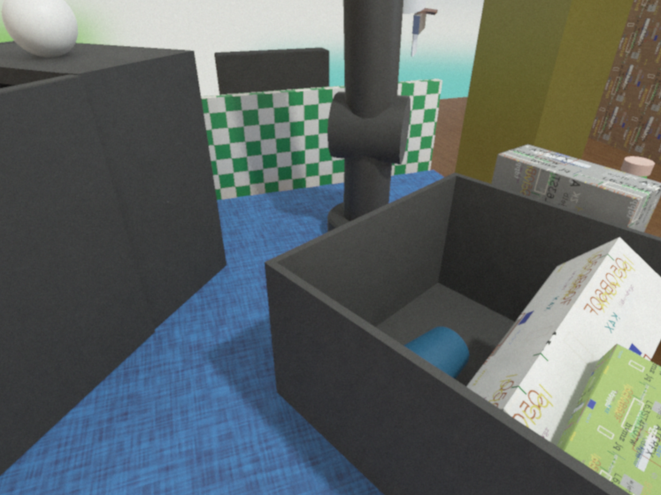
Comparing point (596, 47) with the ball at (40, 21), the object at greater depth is point (596, 47).
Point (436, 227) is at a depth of 22.0 inches.
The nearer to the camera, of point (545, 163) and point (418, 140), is point (545, 163).
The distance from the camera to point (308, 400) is 16.3 inches.
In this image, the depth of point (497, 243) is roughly 21.1 inches.
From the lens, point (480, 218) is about 21.3 inches away.
